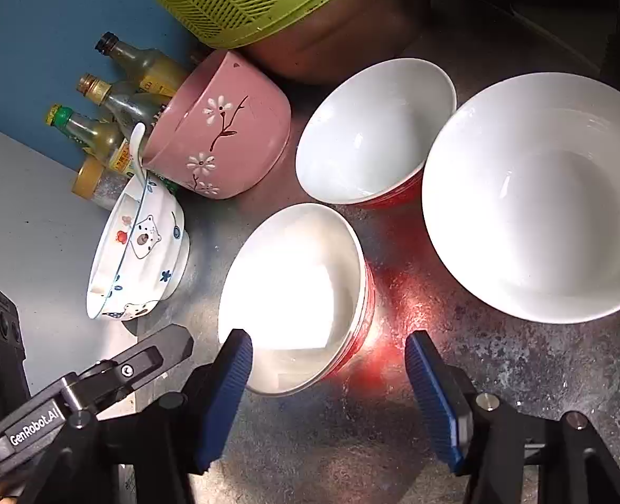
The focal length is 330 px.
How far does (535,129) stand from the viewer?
0.384ft

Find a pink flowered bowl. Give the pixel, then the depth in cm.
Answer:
[223,134], 26.0 cm

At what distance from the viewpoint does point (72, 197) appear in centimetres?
47.5

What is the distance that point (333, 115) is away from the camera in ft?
0.692

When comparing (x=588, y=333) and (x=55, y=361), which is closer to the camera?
(x=588, y=333)

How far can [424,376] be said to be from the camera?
8.9 centimetres

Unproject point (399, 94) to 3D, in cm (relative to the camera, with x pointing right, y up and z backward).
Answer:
(5.8, 10.5, -19.2)

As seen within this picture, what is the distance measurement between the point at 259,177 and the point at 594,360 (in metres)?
0.309

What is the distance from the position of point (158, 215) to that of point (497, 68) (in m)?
0.338

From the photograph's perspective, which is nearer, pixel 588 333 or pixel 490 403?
pixel 490 403

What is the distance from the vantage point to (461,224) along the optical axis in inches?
4.96

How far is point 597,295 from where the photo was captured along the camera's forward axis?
0.080 metres

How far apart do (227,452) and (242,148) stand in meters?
0.262

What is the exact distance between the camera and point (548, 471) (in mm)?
51

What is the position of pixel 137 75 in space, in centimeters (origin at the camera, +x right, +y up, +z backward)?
(-24.1, 24.3, -35.5)

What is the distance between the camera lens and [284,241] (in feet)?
0.668

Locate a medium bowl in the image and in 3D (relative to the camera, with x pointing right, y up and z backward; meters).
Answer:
(372, 134), at (0.042, 0.081, -0.210)

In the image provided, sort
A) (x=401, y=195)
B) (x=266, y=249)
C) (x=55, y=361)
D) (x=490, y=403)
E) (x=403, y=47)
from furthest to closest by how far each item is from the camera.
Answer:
(x=55, y=361)
(x=403, y=47)
(x=266, y=249)
(x=401, y=195)
(x=490, y=403)

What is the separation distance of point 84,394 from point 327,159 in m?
0.189

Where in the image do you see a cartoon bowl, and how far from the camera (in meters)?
[138, 252], 0.291 meters
